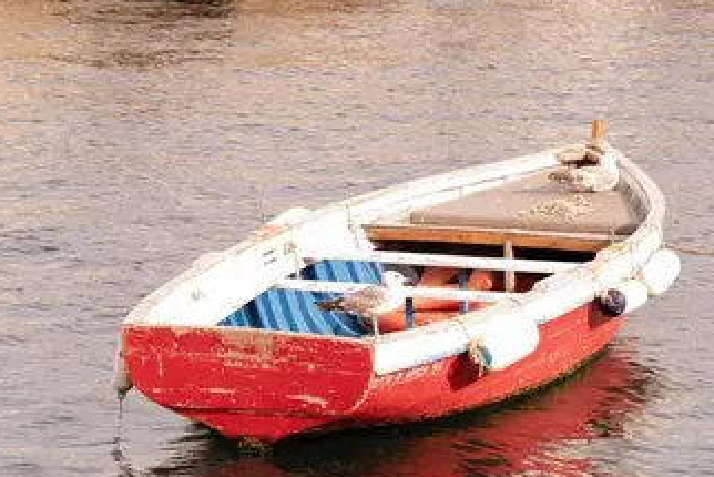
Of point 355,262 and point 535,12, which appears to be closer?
point 355,262

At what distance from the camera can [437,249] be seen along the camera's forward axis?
29.0 m

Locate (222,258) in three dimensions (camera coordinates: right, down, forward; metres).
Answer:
(-1.29, 0.19, 26.40)

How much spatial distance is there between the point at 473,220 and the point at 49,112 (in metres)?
10.3

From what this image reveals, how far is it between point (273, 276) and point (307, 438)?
2.60 m

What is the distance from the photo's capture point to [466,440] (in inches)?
998

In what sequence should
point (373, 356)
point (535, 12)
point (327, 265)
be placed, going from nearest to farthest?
point (373, 356) → point (327, 265) → point (535, 12)

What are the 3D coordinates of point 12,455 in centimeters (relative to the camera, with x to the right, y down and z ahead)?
(-315, 198, 2503)

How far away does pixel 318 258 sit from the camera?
27.6 metres

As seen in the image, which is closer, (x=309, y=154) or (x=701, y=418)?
(x=701, y=418)

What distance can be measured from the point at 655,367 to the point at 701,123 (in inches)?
388

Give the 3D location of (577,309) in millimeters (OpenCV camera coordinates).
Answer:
(2130, 686, 26270)

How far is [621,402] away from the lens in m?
26.6

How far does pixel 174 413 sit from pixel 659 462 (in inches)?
179

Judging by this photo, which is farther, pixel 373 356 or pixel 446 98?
pixel 446 98

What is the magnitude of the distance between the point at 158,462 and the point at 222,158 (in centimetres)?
1077

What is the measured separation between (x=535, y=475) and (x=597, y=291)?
237 cm

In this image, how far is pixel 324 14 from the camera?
42940mm

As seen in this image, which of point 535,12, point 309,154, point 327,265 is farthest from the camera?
point 535,12

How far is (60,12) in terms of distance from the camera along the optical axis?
43.1 meters

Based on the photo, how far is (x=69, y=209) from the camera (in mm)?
32932

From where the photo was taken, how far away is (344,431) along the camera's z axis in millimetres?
24826

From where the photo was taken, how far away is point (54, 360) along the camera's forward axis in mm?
27624
